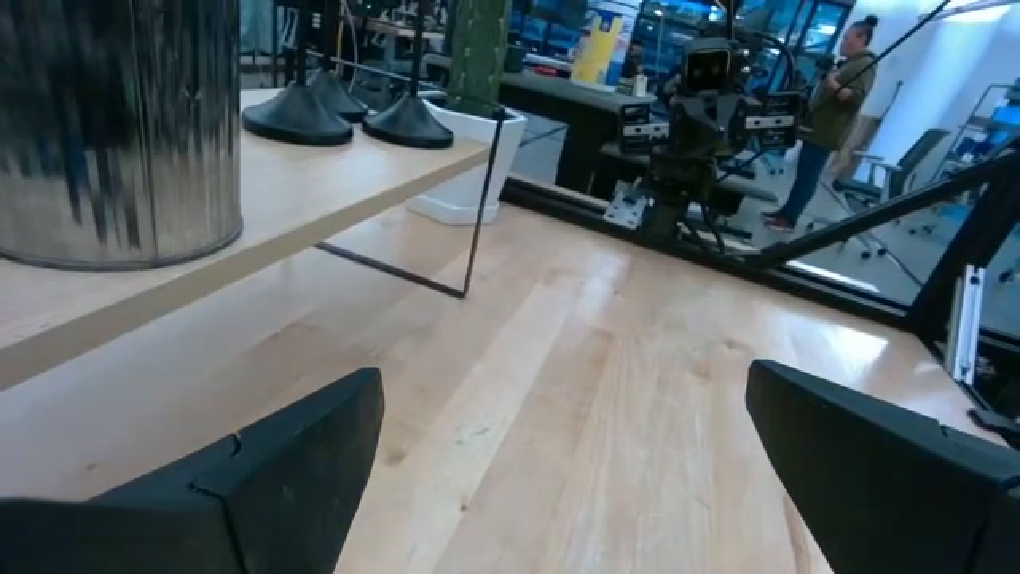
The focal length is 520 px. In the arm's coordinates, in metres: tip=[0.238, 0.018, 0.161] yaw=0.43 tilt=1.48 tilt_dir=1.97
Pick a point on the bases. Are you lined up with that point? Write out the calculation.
Bases: at (424, 121)
Where the gripper would land if lowered vertically: below the picture
Offset right in the picture ≈ -0.077 m
Offset up in the picture ≈ 0.307 m
Picture right, in the arm's axes = (cos(yaw), sin(yaw)) = (cos(0.43), sin(0.43)) = (0.909, 0.417)
Picture up, in the arm's axes = (-sin(yaw), cos(yaw)) = (-0.417, 0.909)
Move = offset right × picture right + offset up × picture up = -0.077 × (0.909, 0.417) + 0.307 × (-0.417, 0.909) = (-0.198, 0.247) m
New position = tip + move = (0.238, 0.018) + (-0.198, 0.247) = (0.040, 0.265) m
Distance to move = √((-0.198)² + 0.247²) = 0.317 m
Lined up (within 0.02 m)? 0.317 ≥ 0.02, so no
